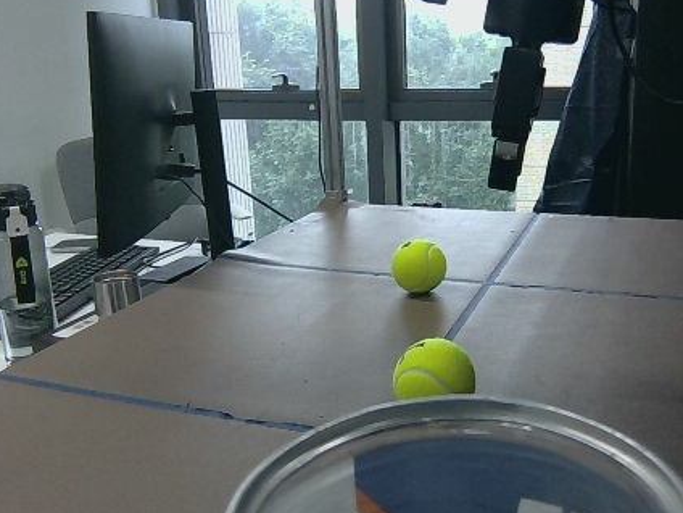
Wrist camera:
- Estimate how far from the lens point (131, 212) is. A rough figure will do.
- That's 1.07 metres.
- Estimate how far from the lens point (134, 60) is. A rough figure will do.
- That's 1.06 metres.
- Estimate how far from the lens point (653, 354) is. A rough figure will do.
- That's 0.72 metres.
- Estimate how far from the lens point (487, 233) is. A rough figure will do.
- That's 1.19 metres.
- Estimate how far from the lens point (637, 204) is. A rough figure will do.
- That's 1.73 metres.
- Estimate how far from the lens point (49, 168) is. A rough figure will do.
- That's 2.41 metres.
